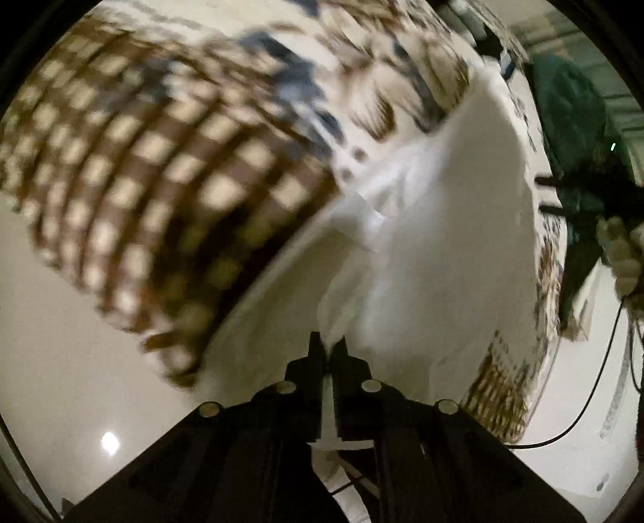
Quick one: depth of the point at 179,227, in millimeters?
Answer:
117 millimeters
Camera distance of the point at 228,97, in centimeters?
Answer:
11.9 centimeters
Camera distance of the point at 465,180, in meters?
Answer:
0.191 meters
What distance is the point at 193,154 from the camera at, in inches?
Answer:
4.5 inches
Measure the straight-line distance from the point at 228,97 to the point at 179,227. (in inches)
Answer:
3.5 inches
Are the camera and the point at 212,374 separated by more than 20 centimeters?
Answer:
no
